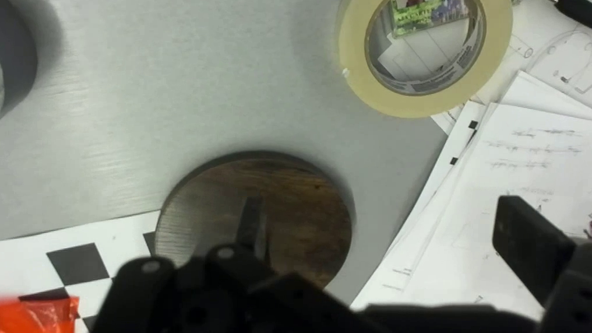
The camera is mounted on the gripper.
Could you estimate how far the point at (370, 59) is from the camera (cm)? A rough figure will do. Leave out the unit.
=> 32
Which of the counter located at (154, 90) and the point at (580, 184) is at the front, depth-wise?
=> counter located at (154, 90)
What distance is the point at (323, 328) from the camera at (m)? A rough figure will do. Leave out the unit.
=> 0.08
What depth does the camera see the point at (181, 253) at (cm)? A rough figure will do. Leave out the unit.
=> 36
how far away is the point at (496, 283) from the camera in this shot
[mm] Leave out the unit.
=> 450
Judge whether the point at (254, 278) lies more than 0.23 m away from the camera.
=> no
